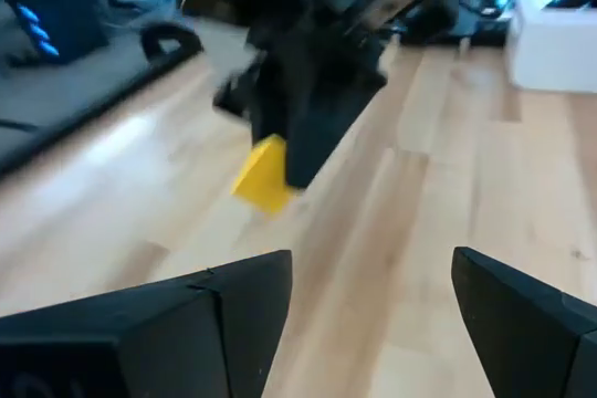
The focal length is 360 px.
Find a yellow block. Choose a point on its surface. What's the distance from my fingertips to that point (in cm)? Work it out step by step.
Where the fingertips would meet: pixel (372, 265), depth ~ 11.0 cm
Yellow block: pixel (262, 176), depth ~ 20.0 cm
Ahead = object depth - fingertip depth = 20.0 - 11.0 = 9.0 cm
Right of the fingertips ~ -5.3 cm
Down from the fingertips ~ -3.4 cm
Total distance = sqrt(ahead**2 + right**2 + down**2) = sqrt(9.0**2 + (-5.3)**2 + (-3.4)**2) = 11.0 cm
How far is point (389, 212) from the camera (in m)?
0.311
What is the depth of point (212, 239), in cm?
30.1
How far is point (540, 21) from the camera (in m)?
0.392
